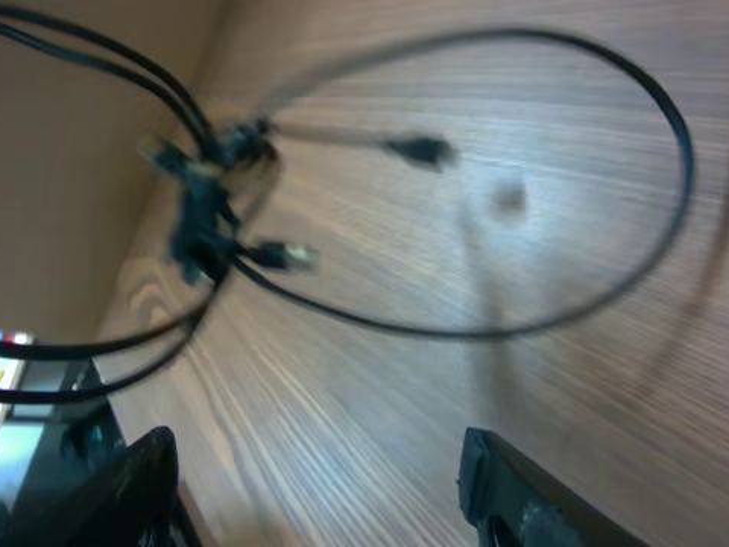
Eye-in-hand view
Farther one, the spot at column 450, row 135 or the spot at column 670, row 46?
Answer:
the spot at column 450, row 135
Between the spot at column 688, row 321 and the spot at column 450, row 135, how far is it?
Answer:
8.4 in
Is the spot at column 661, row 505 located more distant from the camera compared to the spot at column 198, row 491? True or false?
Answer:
false
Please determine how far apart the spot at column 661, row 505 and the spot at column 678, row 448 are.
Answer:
1.1 in
